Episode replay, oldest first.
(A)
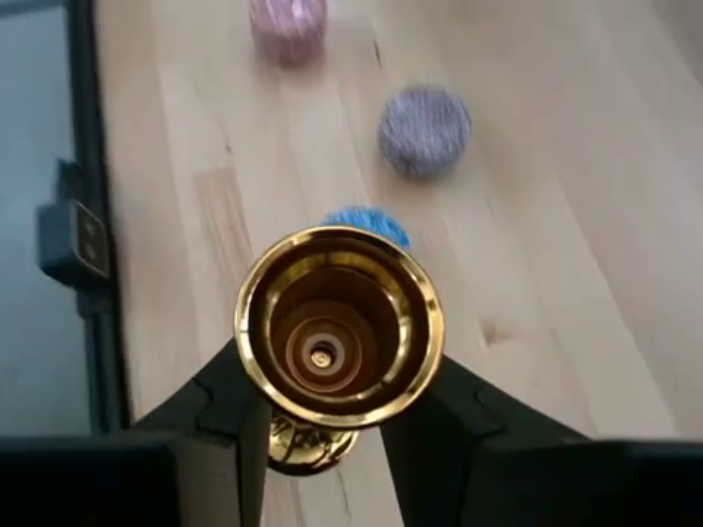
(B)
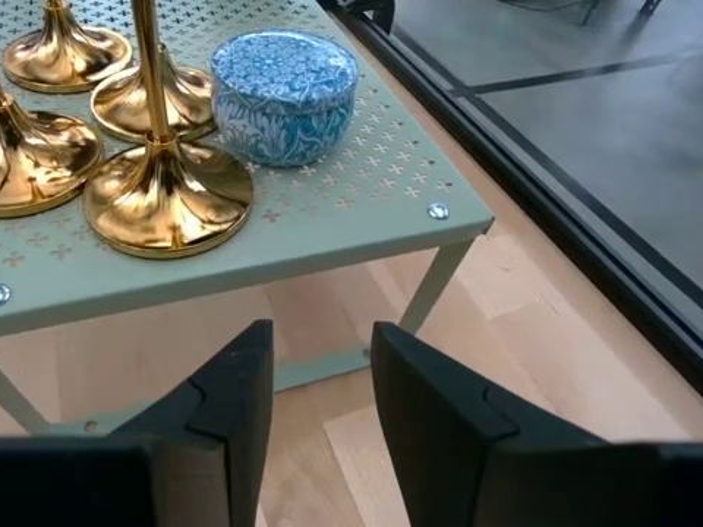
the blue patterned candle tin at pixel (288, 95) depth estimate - 18 cm
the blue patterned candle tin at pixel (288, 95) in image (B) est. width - 6 cm
